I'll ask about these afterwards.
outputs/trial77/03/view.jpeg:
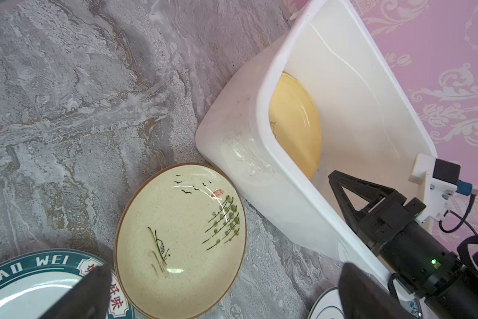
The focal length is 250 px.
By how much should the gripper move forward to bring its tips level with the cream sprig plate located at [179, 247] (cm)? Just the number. 17.6
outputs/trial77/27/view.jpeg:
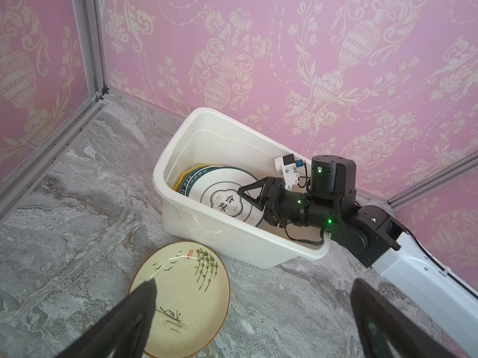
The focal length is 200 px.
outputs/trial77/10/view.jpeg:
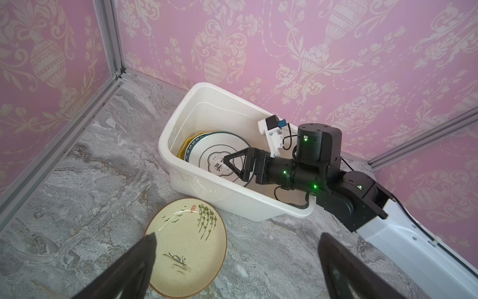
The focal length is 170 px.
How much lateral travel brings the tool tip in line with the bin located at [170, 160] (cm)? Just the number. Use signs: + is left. 10.8
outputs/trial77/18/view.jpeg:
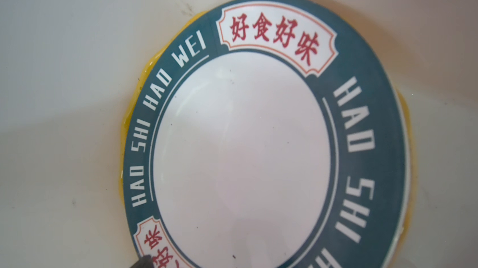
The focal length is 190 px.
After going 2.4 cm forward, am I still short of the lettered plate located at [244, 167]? Yes.
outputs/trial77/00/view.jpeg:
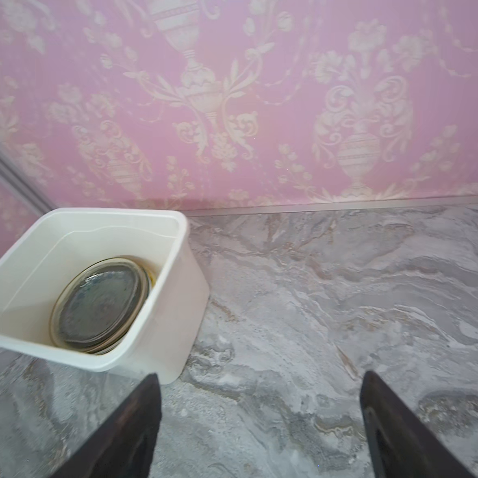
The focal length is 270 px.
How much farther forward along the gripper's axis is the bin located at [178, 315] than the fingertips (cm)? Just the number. 26.8
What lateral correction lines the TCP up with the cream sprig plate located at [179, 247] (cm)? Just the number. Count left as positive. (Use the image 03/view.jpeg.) 5.7
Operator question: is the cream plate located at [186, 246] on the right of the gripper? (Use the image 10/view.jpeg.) No.
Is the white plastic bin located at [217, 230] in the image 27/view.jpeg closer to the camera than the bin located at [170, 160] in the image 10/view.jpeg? No.
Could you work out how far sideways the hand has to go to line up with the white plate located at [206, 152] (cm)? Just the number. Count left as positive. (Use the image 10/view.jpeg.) 7.9
